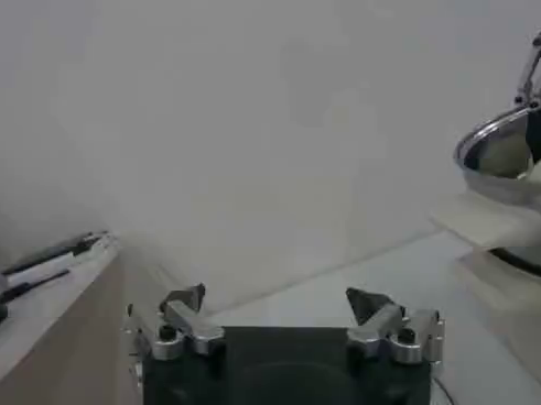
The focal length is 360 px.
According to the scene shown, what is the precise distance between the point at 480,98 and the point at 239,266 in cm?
50.2

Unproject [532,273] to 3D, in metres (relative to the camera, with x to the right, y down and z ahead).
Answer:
(0.188, 0.051, 0.265)

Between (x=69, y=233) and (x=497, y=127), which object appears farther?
(x=69, y=233)

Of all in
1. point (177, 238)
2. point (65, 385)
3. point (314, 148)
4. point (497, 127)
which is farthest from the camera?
point (65, 385)

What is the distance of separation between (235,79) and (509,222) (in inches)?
17.89

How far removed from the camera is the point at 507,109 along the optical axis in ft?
1.97

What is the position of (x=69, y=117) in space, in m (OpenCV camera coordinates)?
(-0.345, -0.147, 0.611)

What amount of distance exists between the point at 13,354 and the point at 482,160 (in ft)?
1.74

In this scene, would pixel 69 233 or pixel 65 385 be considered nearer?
pixel 69 233

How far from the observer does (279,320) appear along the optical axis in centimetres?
60.5

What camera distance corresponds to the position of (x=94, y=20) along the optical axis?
56.6 cm

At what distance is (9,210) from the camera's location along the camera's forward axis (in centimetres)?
66.4

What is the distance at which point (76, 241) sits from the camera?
0.65 m

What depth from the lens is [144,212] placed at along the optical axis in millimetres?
658

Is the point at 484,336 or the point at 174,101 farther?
the point at 174,101

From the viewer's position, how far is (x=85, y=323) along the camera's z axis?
0.73 metres

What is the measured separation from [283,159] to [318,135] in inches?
2.77

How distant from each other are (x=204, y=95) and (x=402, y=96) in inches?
12.71

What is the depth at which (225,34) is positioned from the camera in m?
0.57

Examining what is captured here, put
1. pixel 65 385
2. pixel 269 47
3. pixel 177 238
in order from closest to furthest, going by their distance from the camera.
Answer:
pixel 269 47, pixel 177 238, pixel 65 385

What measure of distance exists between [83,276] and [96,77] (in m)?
0.32

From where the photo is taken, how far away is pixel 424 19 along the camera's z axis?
0.56 m

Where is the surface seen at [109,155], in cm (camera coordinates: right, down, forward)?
(-28.3, -8.2, 62.8)
